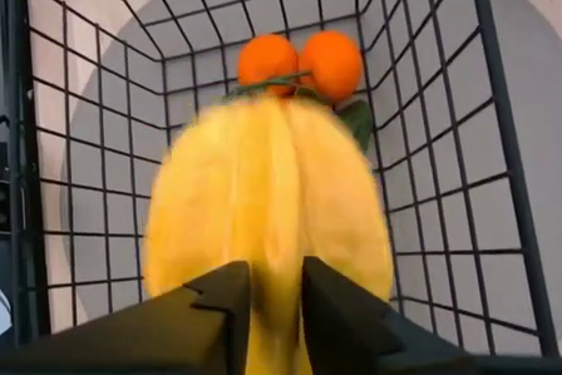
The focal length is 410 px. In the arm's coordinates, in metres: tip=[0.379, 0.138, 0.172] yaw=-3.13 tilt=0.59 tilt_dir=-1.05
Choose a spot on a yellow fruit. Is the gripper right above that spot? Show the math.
Yellow fruit: at (266, 267)
Where the gripper would land: (271, 279)
Offset right in the picture ≈ 0.001 m
Offset up in the picture ≈ 0.003 m
Picture right, in the arm's axes = (cos(yaw), sin(yaw)) = (cos(-3.13), sin(-3.13)) = (-1.000, -0.012)
Picture up, in the arm's axes = (-sin(yaw), cos(yaw)) = (0.012, -1.000)
Move = offset right · picture right + offset up · picture up = 0.001 · (-1.000, -0.012) + 0.003 · (0.012, -1.000) = (-0.001, -0.003) m
Target = tip + move = (0.379, 0.138) + (-0.001, -0.003) = (0.378, 0.135) m
Distance to move = √((-0.001)² + (-0.003)²) = 0.003 m
Lined up (within 0.02 m)? 0.003 < 0.02, so yes
